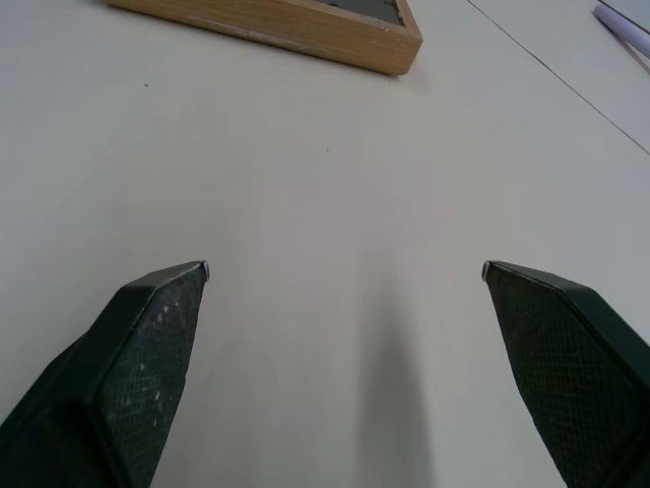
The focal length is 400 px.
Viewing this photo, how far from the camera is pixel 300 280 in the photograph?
0.423 ft

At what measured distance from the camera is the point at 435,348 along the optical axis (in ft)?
0.41

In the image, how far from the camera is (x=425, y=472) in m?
0.10

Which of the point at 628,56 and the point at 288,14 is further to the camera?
the point at 628,56

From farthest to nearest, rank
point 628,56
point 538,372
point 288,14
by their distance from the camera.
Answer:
point 628,56 → point 288,14 → point 538,372

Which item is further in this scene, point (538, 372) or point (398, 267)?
point (398, 267)

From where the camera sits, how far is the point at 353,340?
12.1cm

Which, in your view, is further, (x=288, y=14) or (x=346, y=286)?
(x=288, y=14)

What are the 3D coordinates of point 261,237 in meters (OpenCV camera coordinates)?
(-0.019, -0.002, 0.134)

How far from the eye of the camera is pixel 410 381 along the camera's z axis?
0.381ft

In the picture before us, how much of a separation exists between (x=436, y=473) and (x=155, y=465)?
70 millimetres

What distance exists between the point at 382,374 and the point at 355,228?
0.05m

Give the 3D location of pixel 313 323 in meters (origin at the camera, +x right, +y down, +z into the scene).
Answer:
(-0.002, 0.024, 0.121)

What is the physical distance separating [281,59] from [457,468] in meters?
0.19

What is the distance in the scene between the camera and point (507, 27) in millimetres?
312

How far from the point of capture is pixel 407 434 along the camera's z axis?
10.7 centimetres

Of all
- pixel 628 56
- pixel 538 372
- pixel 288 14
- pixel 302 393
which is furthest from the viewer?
pixel 628 56

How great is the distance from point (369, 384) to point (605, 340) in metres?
0.07

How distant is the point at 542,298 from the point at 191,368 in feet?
0.27

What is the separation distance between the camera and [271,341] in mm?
114

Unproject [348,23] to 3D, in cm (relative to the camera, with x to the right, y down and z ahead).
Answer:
(1.4, -10.6, 19.2)

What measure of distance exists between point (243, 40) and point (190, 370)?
171mm

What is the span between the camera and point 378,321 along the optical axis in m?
0.13
